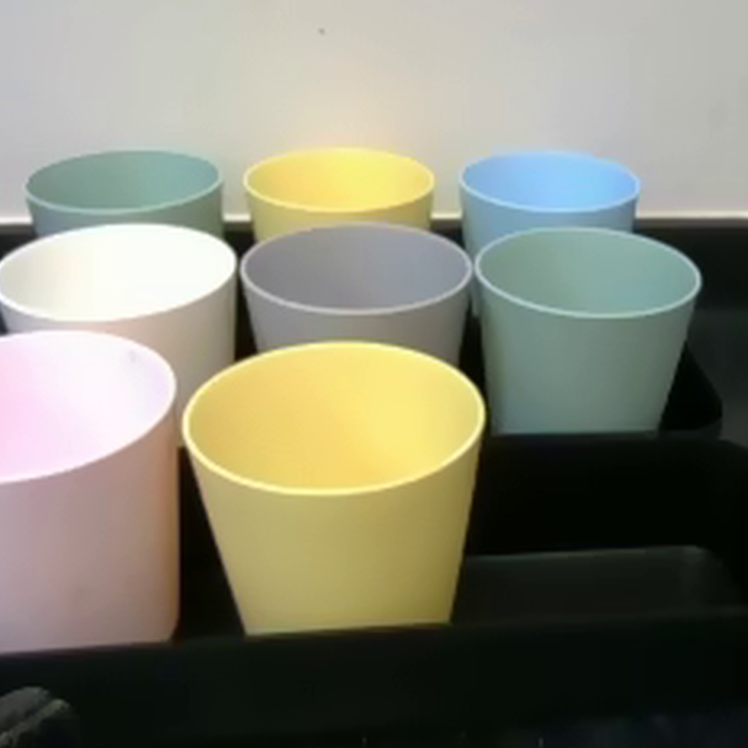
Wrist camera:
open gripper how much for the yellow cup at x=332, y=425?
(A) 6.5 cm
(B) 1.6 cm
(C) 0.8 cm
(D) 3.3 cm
A
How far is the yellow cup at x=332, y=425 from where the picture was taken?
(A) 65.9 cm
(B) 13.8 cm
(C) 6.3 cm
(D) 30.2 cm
D
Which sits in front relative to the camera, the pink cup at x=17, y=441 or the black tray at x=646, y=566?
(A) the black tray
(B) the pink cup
B
